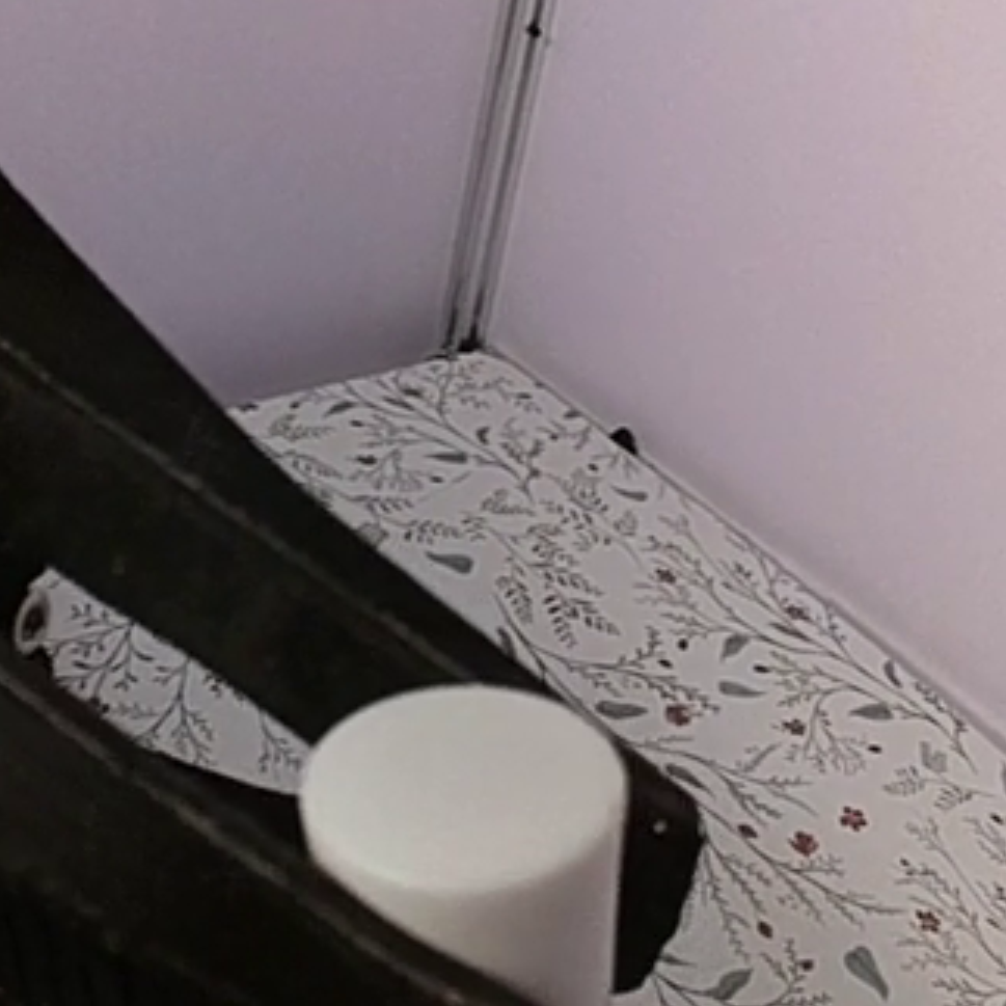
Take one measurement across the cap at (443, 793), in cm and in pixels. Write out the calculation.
True size ≈ 1.7 cm
Edge pixels: (334, 726), (618, 900)
Size in pixels = √((618 − 334)² + (900 − 726)²) = 333 px
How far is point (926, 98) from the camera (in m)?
0.569
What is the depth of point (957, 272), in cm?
58.8
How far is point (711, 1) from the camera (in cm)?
66.8
